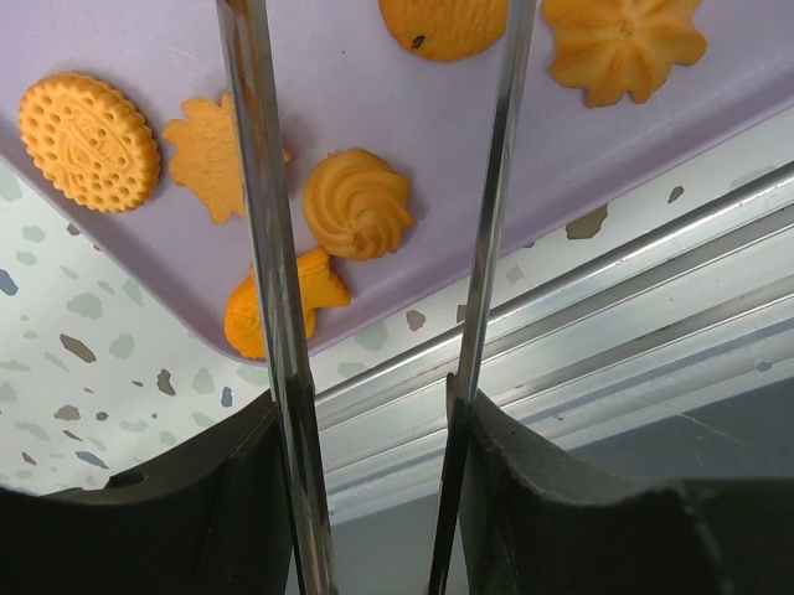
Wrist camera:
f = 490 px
(1) Getting the round cookie at column 89, row 141 to the tray at column 351, row 89 means moving it which way on screen, right or left? Answer in JSON.
Solution: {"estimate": "right"}
(2) Is the swirl cookie at column 356, row 216 too wide for a 2 inches grip? Answer in JSON.
Solution: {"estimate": false}
(3) For a robot that picked up the swirl cookie at column 356, row 216, which way would it carry it to reach the round cookie at column 89, row 141, left or right in the frame? Answer in JSON.
Solution: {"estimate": "left"}
